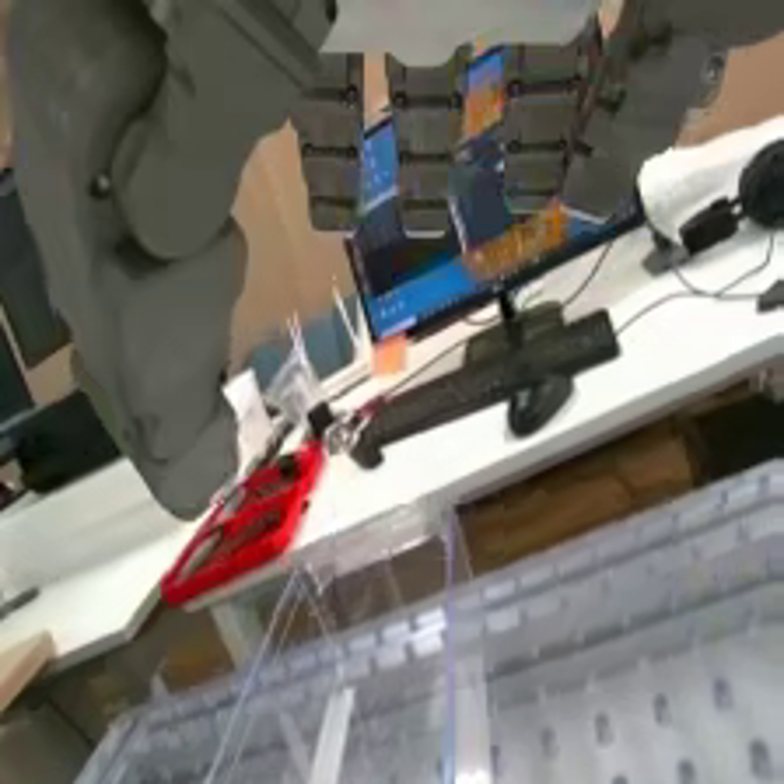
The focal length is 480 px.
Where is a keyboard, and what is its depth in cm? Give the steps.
Location: (589, 341)
Edge pixels: (361, 436), (613, 331)
Apparent span = √((613 − 361)² + (436 − 331)²) = 273 px
Real span ≈ 42.4 cm
Depth = focal length × real span / apparent span = 480 × 42.4 / 273 = 74.5 cm
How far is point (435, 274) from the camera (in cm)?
95.5
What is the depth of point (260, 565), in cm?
66.6
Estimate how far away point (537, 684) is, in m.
0.247
